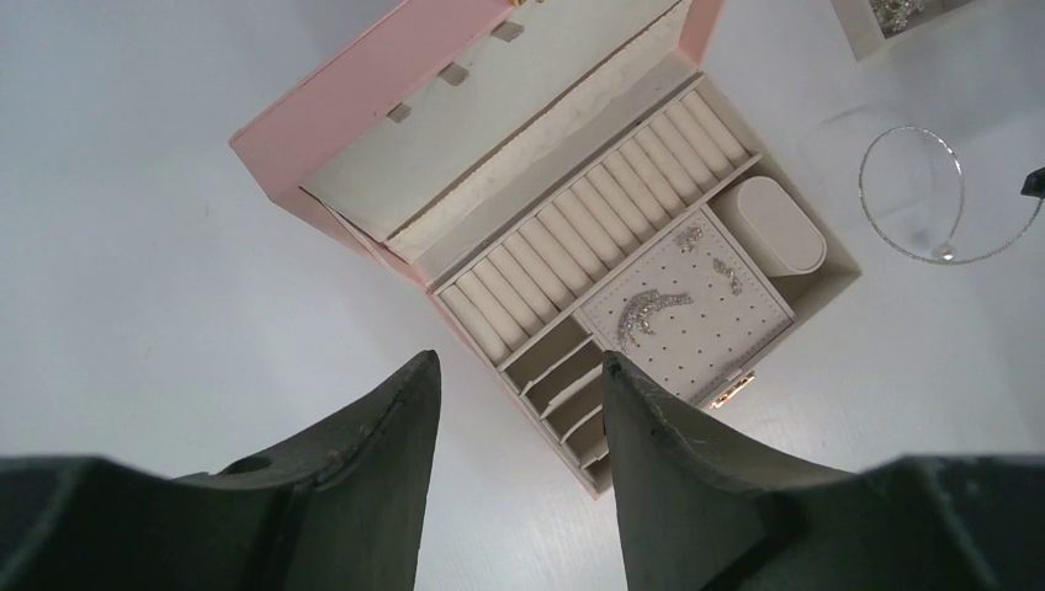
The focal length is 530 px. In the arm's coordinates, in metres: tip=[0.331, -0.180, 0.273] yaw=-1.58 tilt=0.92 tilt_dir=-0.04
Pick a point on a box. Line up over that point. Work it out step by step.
Box: pixel (513, 144)
Going straight down, the gripper lands at: (510, 335)
Error right in the image ≈ 0.001 m
Error up in the image ≈ 0.107 m
Image right, in the arm's axes = (cos(yaw), sin(yaw)) = (cos(-1.58), sin(-1.58)) = (-0.009, -1.000)
Image up, in the arm's axes = (-sin(yaw), cos(yaw)) = (1.000, -0.009)
Move = error right × image right + error up × image up = 0.001 × (-0.009, -1.000) + 0.107 × (1.000, -0.009) = (0.107, -0.002) m
Target = tip + move = (0.331, -0.180) + (0.107, -0.002) = (0.438, -0.182) m
Length of the move = √(0.107² + (-0.002)²) = 0.107 m
Lined up to begin with (within 0.02 m)? 0.107 ≥ 0.02, so no
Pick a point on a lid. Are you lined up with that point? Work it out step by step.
Lid: pixel (462, 43)
Going straight down, the gripper lands at: (510, 335)
Error right in the image ≈ -0.017 m
Error up in the image ≈ 0.100 m
Image right, in the arm's axes = (cos(yaw), sin(yaw)) = (cos(-1.58), sin(-1.58)) = (-0.009, -1.000)
Image up, in the arm's axes = (-sin(yaw), cos(yaw)) = (1.000, -0.009)
Move = error right × image right + error up × image up = -0.017 × (-0.009, -1.000) + 0.100 × (1.000, -0.009) = (0.100, 0.016) m
Target = tip + move = (0.331, -0.180) + (0.100, 0.016) = (0.431, -0.164) m
Length of the move = √(0.100² + 0.016²) = 0.101 m
Lined up (within 0.02 m)? 0.101 ≥ 0.02, so no
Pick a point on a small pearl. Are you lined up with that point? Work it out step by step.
Small pearl: pixel (945, 253)
Going straight down, the gripper lands at: (510, 335)
Error right in the image ≈ 0.354 m
Error up in the image ≈ 0.062 m
Image right, in the arm's axes = (cos(yaw), sin(yaw)) = (cos(-1.58), sin(-1.58)) = (-0.009, -1.000)
Image up, in the arm's axes = (-sin(yaw), cos(yaw)) = (1.000, -0.009)
Move = error right × image right + error up × image up = 0.354 × (-0.009, -1.000) + 0.062 × (1.000, -0.009) = (0.059, -0.355) m
Target = tip + move = (0.331, -0.180) + (0.059, -0.355) = (0.390, -0.535) m
Length of the move = √(0.059² + (-0.355)²) = 0.360 m
Lined up (within 0.02 m)? 0.360 ≥ 0.02, so no
